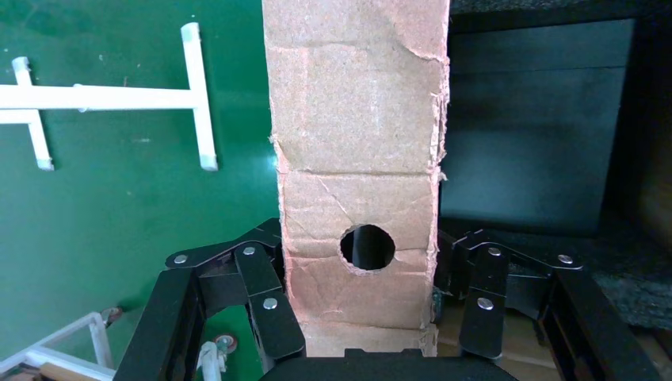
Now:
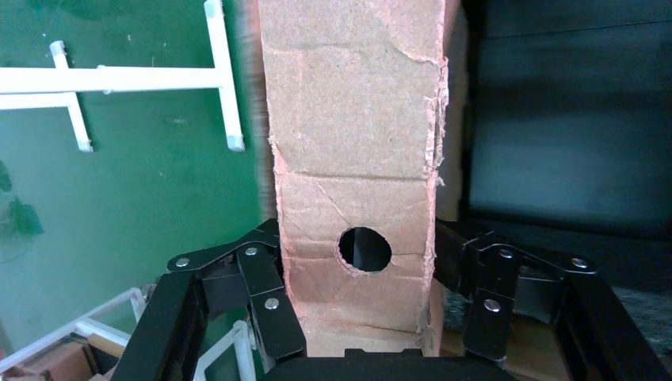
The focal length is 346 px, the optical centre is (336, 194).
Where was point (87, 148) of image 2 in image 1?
[47, 166]
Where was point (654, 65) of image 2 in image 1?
[578, 96]
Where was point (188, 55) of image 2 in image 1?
[162, 76]
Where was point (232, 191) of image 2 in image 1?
[204, 211]
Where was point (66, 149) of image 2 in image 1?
[23, 167]
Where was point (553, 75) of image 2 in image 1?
[504, 102]
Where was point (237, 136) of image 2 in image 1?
[210, 155]
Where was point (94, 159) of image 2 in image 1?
[55, 177]
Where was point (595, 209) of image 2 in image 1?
[542, 214]
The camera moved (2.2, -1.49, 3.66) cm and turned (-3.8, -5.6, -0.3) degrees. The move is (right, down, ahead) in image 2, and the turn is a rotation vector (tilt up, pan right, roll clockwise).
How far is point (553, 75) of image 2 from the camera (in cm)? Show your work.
Match in image 1: (504, 102)
Lens distortion: small
Without the rotation = (504, 102) rotated by (3.8, 5.6, 0.3) degrees = (553, 72)
Parallax in y = 72 − 75 = -3 px, too small to triangulate
Depth by eye ≈ 28.8 cm
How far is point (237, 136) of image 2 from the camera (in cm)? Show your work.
Match in image 1: (210, 155)
Lens distortion: small
Without the rotation = (210, 155) rotated by (3.8, 5.6, 0.3) degrees = (246, 133)
Parallax in x = 246 − 237 = 9 px, too small to triangulate
Depth by eye ≈ 105.9 cm
